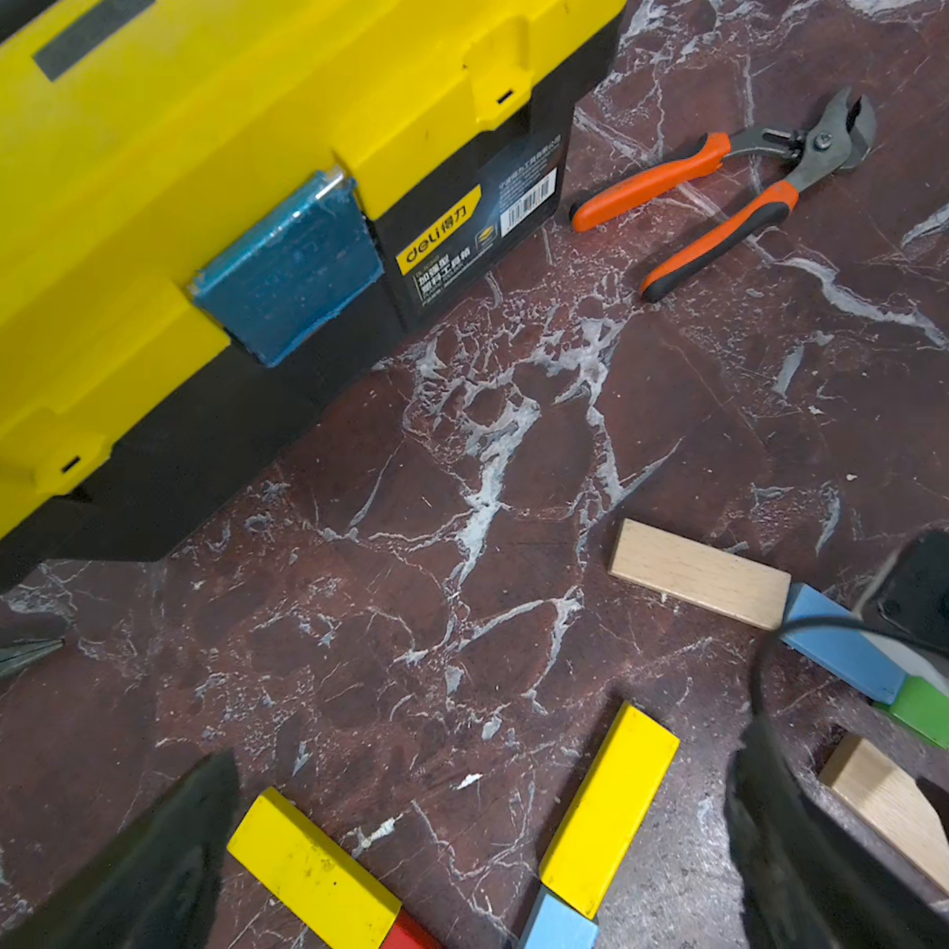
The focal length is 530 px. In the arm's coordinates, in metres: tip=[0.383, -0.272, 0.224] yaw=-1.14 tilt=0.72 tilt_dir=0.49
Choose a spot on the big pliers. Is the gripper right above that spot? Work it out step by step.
Big pliers: pixel (824, 149)
Spot straight below the gripper: (496, 668)
Gap right in the picture ≈ 0.208 m
Gap up in the picture ≈ 0.289 m
Picture right, in the arm's axes = (cos(yaw), sin(yaw)) = (cos(-1.14), sin(-1.14)) = (0.418, -0.909)
Picture up, in the arm's axes = (-sin(yaw), cos(yaw)) = (0.909, 0.418)
Move = gap right × picture right + gap up × picture up = 0.208 × (0.418, -0.909) + 0.289 × (0.909, 0.418) = (0.350, -0.068) m
Target = tip + move = (0.383, -0.272) + (0.350, -0.068) = (0.733, -0.340) m
Distance to move = √(0.350² + (-0.068)²) = 0.357 m
Lined up (within 0.02 m)? 0.357 ≥ 0.02, so no
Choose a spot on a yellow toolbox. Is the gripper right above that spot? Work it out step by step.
Yellow toolbox: pixel (86, 228)
Spot straight below the gripper: (496, 668)
Gap right in the picture ≈ -0.116 m
Gap up in the picture ≈ 0.128 m
Picture right, in the arm's axes = (cos(yaw), sin(yaw)) = (cos(-1.14), sin(-1.14)) = (0.418, -0.909)
Picture up, in the arm's axes = (-sin(yaw), cos(yaw)) = (0.909, 0.418)
Move = gap right × picture right + gap up × picture up = -0.116 × (0.418, -0.909) + 0.128 × (0.909, 0.418) = (0.068, 0.159) m
Target = tip + move = (0.383, -0.272) + (0.068, 0.159) = (0.451, -0.113) m
Distance to move = √(0.068² + 0.159²) = 0.173 m
Lined up (within 0.02 m)? 0.173 ≥ 0.02, so no
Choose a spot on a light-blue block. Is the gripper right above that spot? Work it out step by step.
Light-blue block: pixel (840, 650)
Spot straight below the gripper: (496, 668)
Gap right in the picture ≈ 0.176 m
Gap up in the picture ≈ 0.009 m
Picture right, in the arm's axes = (cos(yaw), sin(yaw)) = (cos(-1.14), sin(-1.14)) = (0.418, -0.909)
Picture up, in the arm's axes = (-sin(yaw), cos(yaw)) = (0.909, 0.418)
Move = gap right × picture right + gap up × picture up = 0.176 × (0.418, -0.909) + 0.009 × (0.909, 0.418) = (0.082, -0.156) m
Target = tip + move = (0.383, -0.272) + (0.082, -0.156) = (0.465, -0.428) m
Distance to move = √(0.082² + (-0.156)²) = 0.176 m
Lined up (within 0.02 m)? 0.176 ≥ 0.02, so no
